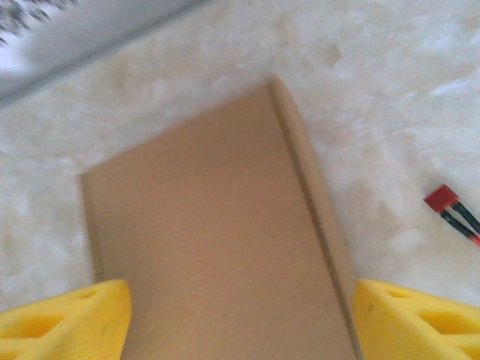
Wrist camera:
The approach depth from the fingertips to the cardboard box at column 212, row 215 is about 70 millimetres.
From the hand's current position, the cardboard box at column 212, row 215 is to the left.
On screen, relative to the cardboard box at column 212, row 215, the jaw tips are lower.
